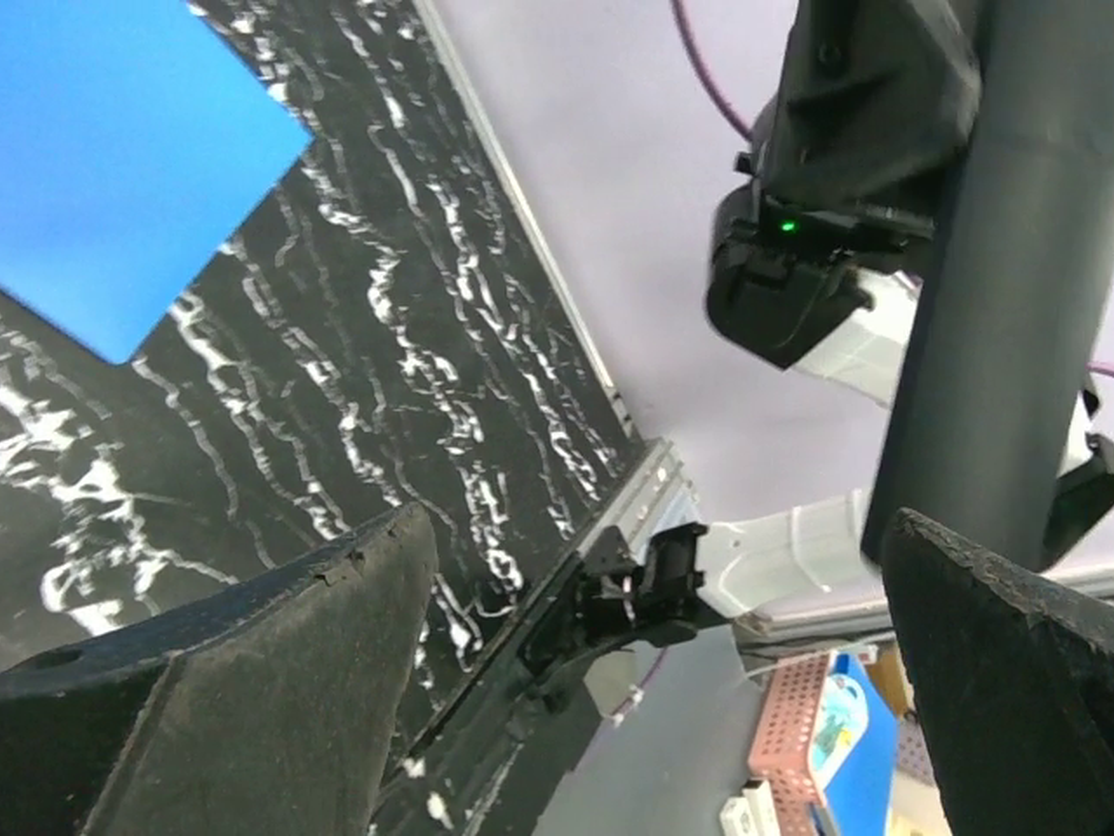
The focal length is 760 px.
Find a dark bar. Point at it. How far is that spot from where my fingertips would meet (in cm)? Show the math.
Where the fingertips would meet: pixel (655, 515), depth ≈ 14.9 cm
Dark bar: pixel (1078, 53), depth ≈ 15.3 cm
Ahead = object depth − fingertip depth = 15.3 − 14.9 = 0.4 cm
Right of the fingertips ≈ 8.7 cm
Down from the fingertips ≈ -9.4 cm
Distance = √(ahead² + right² + down²) = √(0.4² + 8.7² + (-9.4)²) = 12.8 cm
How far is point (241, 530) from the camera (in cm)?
43.0
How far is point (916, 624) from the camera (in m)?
0.125
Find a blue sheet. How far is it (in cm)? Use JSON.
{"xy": [124, 140], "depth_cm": 42.3}
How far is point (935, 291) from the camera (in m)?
0.169
